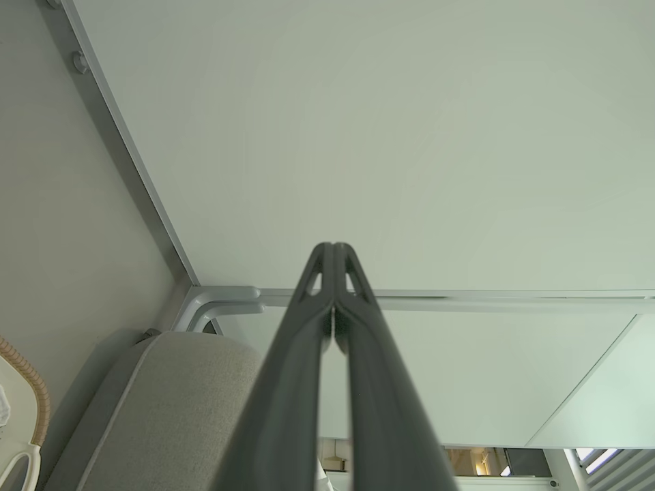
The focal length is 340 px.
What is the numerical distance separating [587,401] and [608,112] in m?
1.030

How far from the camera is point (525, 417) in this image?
3.974ft

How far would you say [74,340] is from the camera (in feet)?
1.914

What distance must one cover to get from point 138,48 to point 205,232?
385 millimetres

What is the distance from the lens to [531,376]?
1.028 metres

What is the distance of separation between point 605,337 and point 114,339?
119.1 centimetres

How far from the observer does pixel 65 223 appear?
56.5cm

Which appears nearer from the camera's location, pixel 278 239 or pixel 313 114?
pixel 313 114

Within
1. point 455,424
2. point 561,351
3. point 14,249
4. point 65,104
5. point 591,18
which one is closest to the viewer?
point 591,18

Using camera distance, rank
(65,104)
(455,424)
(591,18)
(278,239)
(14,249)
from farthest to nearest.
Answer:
(455,424) → (278,239) → (65,104) → (14,249) → (591,18)

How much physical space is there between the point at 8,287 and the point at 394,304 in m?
0.758

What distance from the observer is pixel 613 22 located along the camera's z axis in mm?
432

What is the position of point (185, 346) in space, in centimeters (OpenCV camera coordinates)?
(-26.3, 18.8, 62.1)

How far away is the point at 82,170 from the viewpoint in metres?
0.597

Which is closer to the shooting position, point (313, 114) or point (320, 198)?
point (313, 114)

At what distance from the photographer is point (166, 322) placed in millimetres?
869

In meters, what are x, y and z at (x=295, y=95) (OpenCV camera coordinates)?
(-0.052, -0.247, 0.539)

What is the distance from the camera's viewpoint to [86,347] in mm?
614

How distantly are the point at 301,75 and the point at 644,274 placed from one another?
2.808 ft

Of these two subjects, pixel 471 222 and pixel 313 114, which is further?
pixel 471 222

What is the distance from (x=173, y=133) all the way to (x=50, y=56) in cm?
22.6

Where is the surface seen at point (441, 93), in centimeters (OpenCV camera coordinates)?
(18.1, -24.0, 51.8)

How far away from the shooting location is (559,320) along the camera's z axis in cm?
84.3
